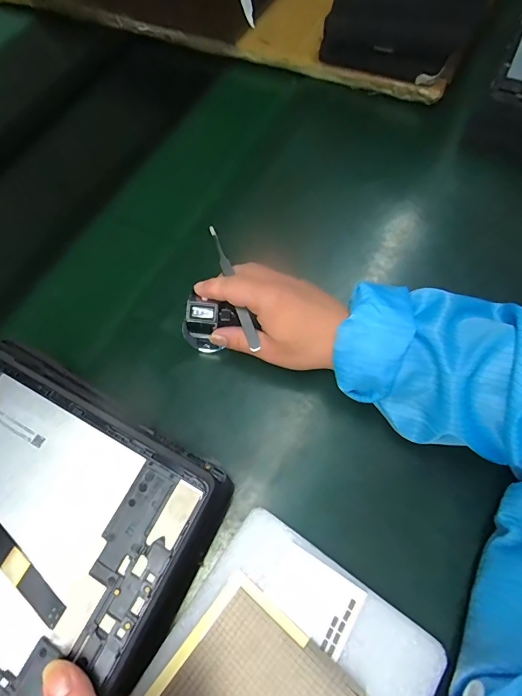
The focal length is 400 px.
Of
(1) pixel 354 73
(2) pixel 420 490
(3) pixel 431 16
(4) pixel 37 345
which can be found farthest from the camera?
(1) pixel 354 73

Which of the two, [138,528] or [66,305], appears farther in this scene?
[66,305]

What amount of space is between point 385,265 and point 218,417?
240 mm

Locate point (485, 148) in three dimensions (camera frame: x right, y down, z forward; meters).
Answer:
(0.261, -0.234, 0.477)

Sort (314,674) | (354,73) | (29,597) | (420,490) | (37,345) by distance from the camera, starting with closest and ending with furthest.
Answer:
(29,597) → (314,674) → (420,490) → (37,345) → (354,73)

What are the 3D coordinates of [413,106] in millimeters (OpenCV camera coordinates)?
(192, -306, 510)

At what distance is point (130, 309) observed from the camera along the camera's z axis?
0.417 meters

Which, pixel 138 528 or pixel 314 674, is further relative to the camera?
pixel 314 674

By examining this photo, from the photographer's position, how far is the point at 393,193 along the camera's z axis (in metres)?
0.474

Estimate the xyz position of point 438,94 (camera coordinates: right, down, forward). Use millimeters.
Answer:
(215, -308, 491)

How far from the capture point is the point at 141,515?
247mm

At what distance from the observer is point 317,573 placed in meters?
0.311

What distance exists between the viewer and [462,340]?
0.308m

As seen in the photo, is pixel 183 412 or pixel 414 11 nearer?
pixel 183 412

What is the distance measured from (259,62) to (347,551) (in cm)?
61.1

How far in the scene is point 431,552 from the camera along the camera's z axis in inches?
12.79

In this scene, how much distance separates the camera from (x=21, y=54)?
2.397ft

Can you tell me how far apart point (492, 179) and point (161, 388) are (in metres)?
0.433

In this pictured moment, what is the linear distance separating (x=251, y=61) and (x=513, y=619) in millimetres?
664

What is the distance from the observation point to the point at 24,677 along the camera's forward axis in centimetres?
21.9

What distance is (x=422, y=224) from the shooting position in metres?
0.453

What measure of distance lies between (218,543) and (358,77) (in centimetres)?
56.3

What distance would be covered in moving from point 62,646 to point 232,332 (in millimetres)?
238
